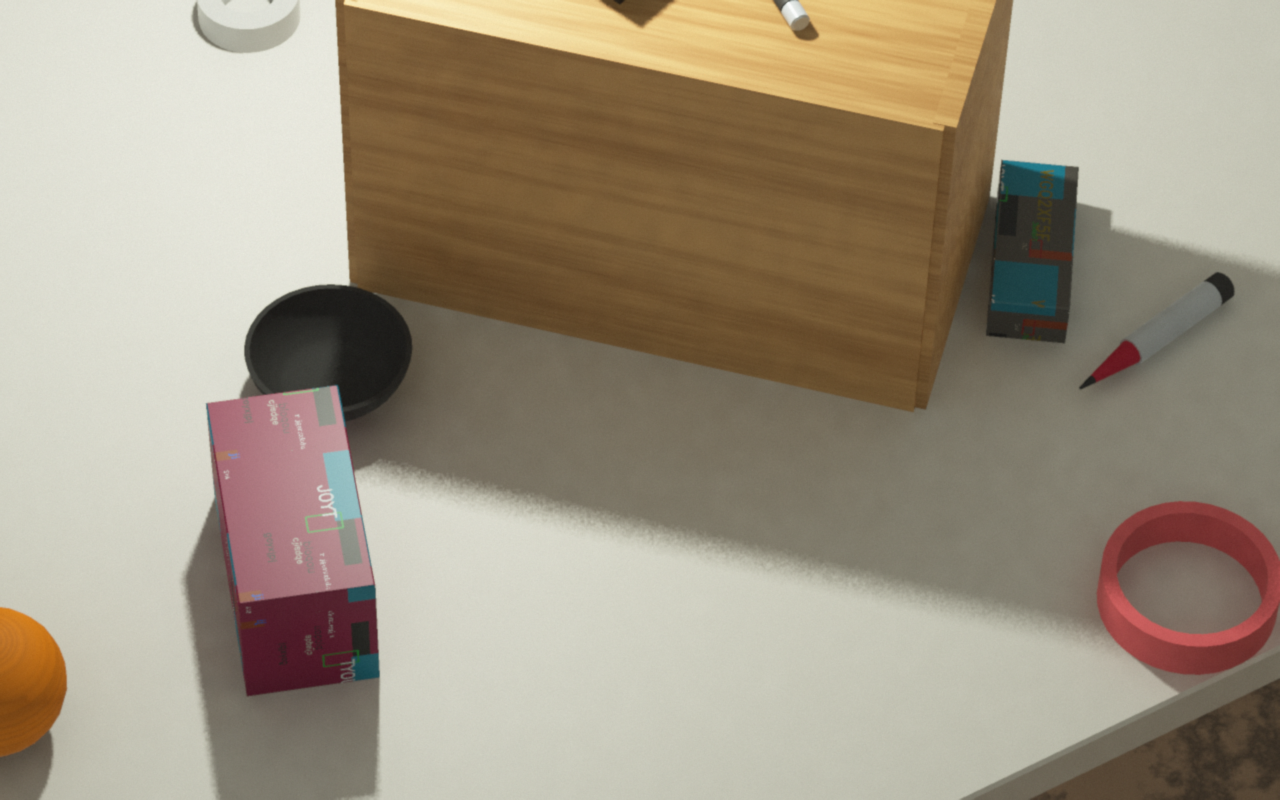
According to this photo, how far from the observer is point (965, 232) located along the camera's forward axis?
2.293 meters

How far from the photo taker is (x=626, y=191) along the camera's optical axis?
2.221 m

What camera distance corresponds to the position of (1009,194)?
7.713ft

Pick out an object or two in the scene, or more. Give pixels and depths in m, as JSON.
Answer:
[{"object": "bowl", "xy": [330, 346], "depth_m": 2.308}]

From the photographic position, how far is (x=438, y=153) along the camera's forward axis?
223.7cm

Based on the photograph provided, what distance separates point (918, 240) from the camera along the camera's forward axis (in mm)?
2189

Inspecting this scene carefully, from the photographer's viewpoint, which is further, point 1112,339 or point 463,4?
point 1112,339

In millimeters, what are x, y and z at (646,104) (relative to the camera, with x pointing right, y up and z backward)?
(3, 146, -2167)

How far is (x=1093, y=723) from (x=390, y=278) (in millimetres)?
448

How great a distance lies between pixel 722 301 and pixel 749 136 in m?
0.129

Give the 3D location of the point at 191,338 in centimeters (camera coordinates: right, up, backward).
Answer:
(-23.6, 3.2, -231.5)

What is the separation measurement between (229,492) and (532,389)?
21.1 centimetres

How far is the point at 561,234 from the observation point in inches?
88.96

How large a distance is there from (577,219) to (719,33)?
141mm

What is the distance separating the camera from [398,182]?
226.3 cm

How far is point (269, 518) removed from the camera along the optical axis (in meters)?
2.144

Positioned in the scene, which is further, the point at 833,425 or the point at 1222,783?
the point at 1222,783

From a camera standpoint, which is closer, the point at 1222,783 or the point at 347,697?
the point at 347,697
